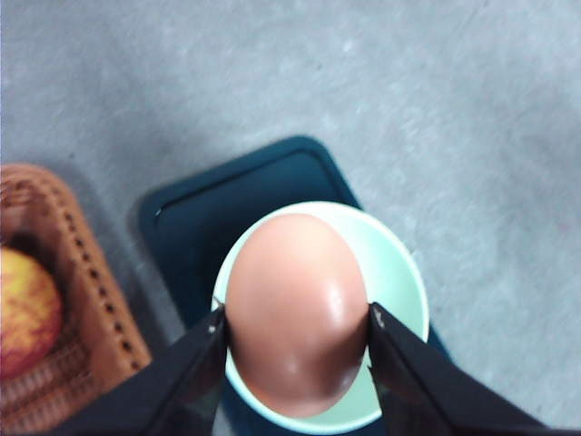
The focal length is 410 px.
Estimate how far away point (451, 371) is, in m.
0.09
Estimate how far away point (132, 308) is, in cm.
28.6
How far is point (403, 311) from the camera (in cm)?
28.5
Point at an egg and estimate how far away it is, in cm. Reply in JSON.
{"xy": [297, 306], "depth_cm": 10.5}
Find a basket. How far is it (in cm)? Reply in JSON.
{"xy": [100, 350], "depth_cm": 23.6}
